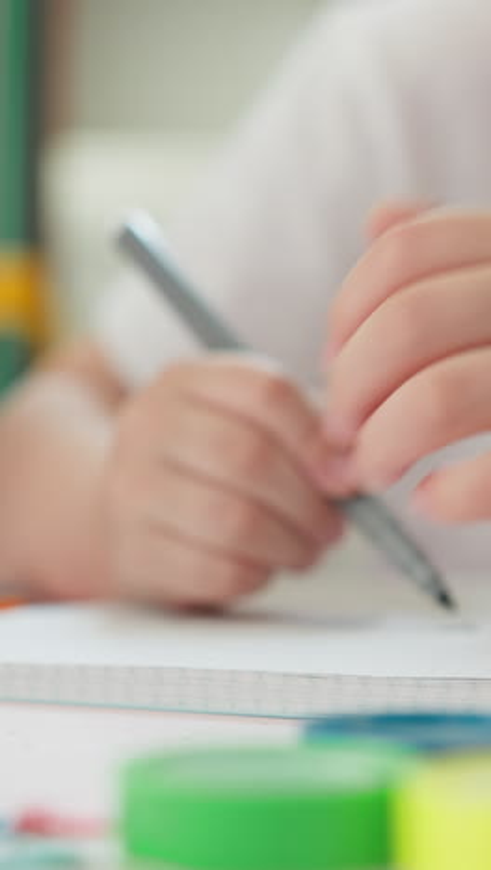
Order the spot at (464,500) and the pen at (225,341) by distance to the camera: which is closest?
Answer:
The spot at (464,500).
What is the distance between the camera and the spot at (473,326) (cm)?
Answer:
Approximately 42.9cm.
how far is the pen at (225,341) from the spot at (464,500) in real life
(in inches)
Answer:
Approximately 6.0in.
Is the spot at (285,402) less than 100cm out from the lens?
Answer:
Yes.
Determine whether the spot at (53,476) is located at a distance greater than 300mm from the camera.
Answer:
Yes.
